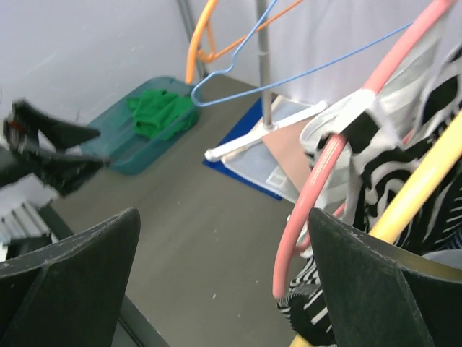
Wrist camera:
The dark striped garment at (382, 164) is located 13.2cm from the end effector's fingertips.
